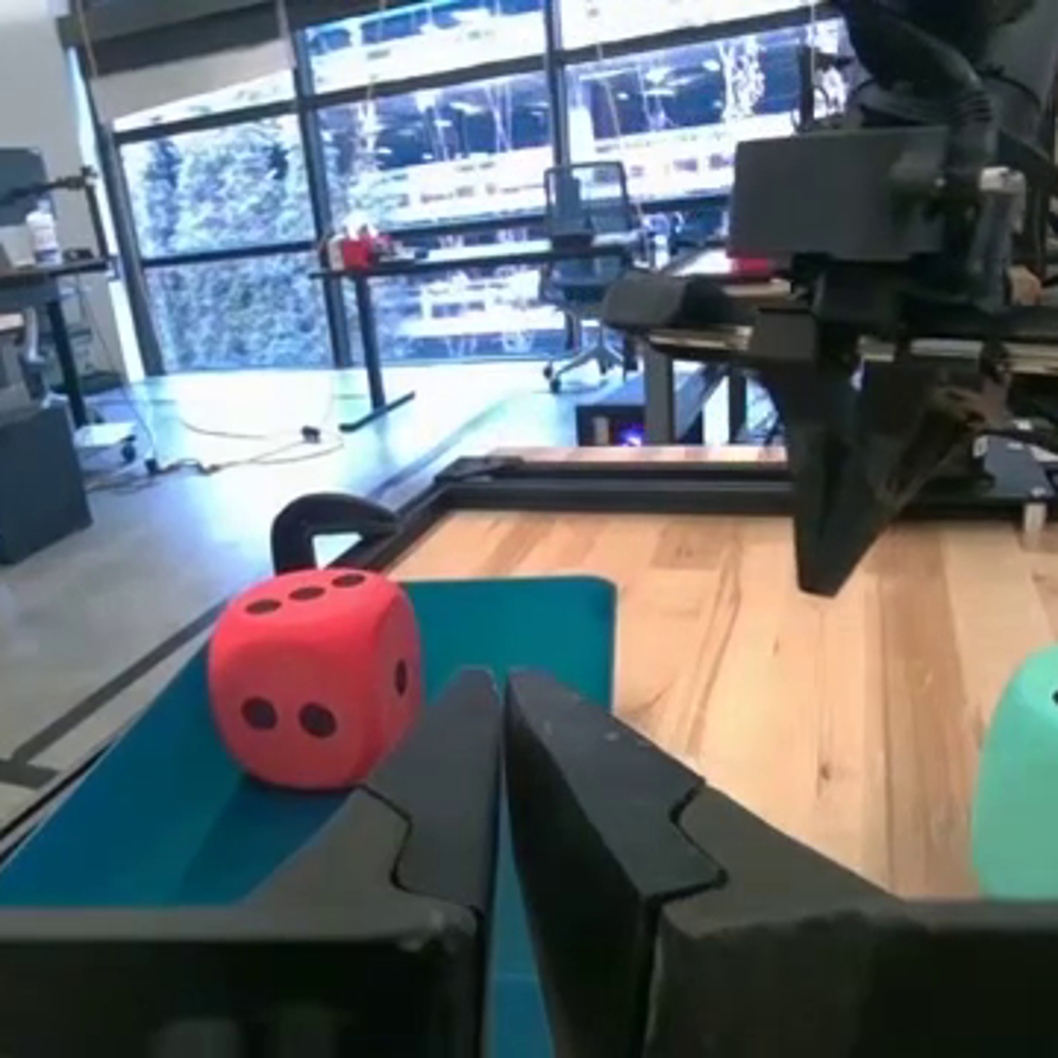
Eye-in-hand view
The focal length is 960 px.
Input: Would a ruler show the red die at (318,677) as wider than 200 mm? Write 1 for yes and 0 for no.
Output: 0
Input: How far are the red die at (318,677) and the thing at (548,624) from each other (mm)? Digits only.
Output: 120
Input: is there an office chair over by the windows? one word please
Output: yes
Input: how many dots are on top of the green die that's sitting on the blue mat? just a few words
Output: that die's red, three dots on top
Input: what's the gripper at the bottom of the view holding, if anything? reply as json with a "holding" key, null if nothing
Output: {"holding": null}
